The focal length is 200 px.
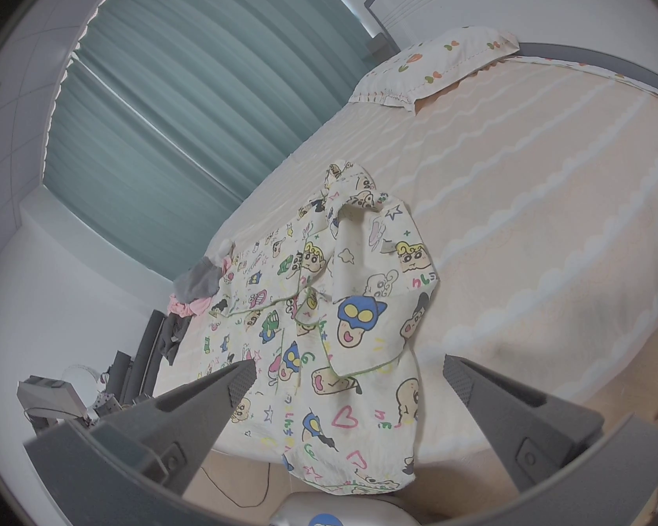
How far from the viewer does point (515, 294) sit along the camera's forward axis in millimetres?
116

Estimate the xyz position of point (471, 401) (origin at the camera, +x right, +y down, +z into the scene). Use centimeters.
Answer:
(5.7, 5.7, 6.0)

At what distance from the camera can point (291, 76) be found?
109.9 centimetres

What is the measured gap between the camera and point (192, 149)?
1346mm

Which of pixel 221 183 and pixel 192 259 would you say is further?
pixel 192 259

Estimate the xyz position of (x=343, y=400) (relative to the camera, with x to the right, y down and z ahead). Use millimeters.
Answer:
(11, 120, 158)

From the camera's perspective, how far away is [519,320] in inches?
4.21

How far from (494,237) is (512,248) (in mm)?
19

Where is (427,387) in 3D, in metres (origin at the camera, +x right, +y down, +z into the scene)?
(0.075, 0.098, 0.133)

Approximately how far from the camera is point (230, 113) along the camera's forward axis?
121.5 centimetres

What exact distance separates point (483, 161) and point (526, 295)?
6.93 inches

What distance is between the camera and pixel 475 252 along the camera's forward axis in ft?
0.51

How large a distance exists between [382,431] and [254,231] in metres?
0.70

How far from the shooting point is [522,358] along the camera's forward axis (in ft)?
0.31

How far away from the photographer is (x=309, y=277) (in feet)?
0.95

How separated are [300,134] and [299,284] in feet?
4.97

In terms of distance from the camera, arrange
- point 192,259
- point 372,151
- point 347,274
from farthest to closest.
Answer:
point 192,259 > point 372,151 > point 347,274

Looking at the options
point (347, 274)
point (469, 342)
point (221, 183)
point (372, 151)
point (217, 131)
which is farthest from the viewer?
point (221, 183)

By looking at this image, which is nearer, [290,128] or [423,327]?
[423,327]

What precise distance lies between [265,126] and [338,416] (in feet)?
5.64

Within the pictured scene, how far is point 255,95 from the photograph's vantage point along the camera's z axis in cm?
116.0

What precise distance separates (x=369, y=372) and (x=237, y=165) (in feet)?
5.90
